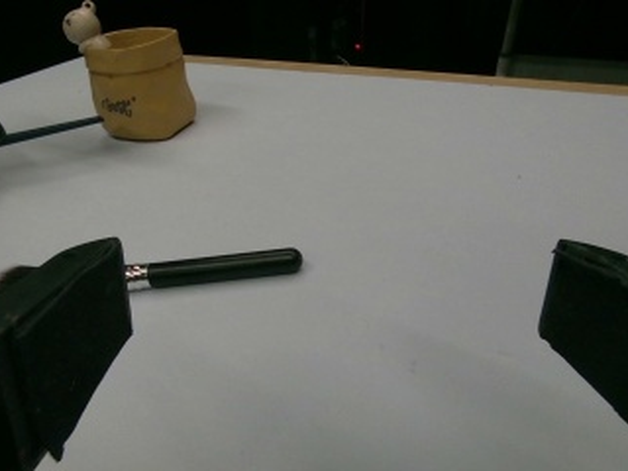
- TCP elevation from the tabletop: 66 mm
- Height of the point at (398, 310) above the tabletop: 0 mm
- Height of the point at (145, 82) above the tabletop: 49 mm
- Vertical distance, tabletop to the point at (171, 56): 62 mm
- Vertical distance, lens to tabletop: 138 mm
